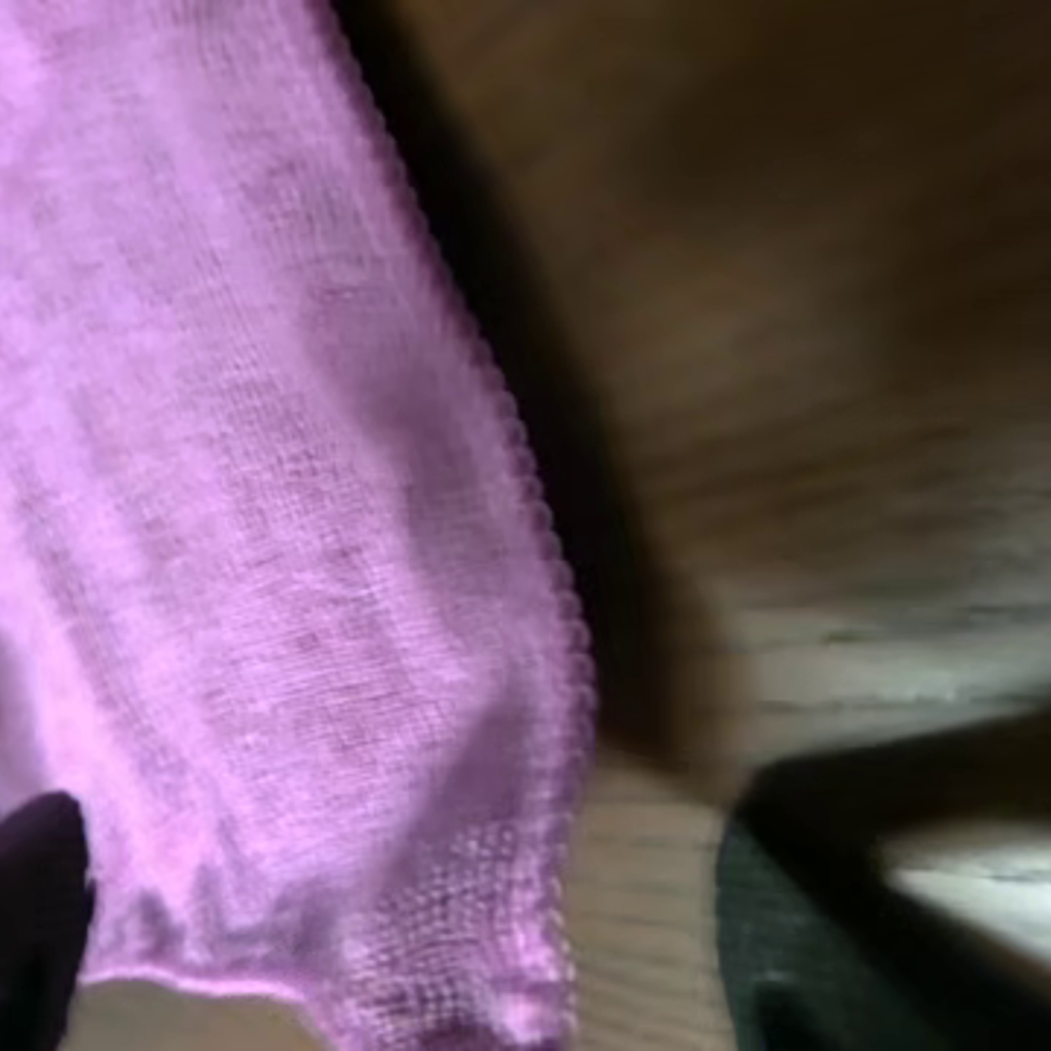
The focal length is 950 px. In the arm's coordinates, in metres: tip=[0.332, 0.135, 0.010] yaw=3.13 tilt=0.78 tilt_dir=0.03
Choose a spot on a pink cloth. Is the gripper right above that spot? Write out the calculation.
Pink cloth: pixel (30, 220)
Where the gripper would land: (427, 847)
Error right in the picture: about -0.117 m
Error up in the picture: about 0.049 m
Picture right, in the arm's axes = (cos(yaw), sin(yaw)) = (cos(3.13), sin(3.13)) = (-1.000, 0.012)
Picture up, in the arm's axes = (-sin(yaw), cos(yaw)) = (-0.012, -1.000)
Move = error right * picture right + error up * picture up = -0.117 * (-1.000, 0.012) + 0.049 * (-0.012, -1.000) = (0.116, -0.050) m
New position = tip + move = (0.332, 0.135) + (0.116, -0.050) = (0.448, 0.085) m
Length of the move = sqrt(0.116^2 + (-0.050)^2) = 0.126 m
Lined up (within 0.02 m)? 0.126 >= 0.02, so no
